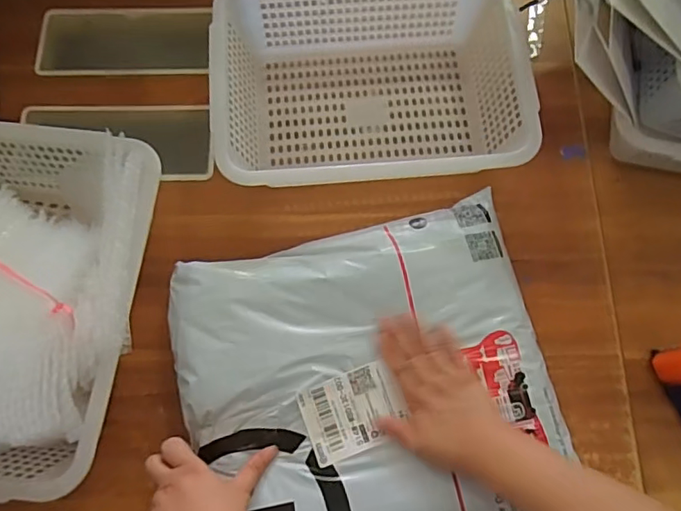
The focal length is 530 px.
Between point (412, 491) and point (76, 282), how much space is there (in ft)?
1.213

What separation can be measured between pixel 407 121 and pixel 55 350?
1.538 ft

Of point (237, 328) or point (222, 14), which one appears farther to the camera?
point (222, 14)

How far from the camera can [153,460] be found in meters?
0.508

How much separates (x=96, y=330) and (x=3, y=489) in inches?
6.07

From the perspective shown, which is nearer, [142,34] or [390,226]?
[390,226]

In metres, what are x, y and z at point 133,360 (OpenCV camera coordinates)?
(-0.225, 0.114, 0.589)

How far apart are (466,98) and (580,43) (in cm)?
19.8

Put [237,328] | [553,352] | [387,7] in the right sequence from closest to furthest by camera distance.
[237,328] < [553,352] < [387,7]

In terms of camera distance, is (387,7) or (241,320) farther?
(387,7)

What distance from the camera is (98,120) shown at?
2.328 ft

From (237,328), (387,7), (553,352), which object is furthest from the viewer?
(387,7)

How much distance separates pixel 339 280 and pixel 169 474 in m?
0.237

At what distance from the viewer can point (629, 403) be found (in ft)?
1.916

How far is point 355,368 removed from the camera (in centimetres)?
53.7

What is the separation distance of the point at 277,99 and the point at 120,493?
0.482 meters

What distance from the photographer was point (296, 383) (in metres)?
0.529

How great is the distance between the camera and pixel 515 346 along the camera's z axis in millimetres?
541

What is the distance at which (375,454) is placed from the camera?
524 millimetres

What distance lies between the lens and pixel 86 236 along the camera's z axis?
510 millimetres

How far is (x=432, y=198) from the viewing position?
649 mm

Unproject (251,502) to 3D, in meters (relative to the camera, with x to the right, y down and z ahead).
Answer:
(-0.083, 0.230, 0.507)

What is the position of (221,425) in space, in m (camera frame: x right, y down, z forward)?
(-0.117, 0.168, 0.537)
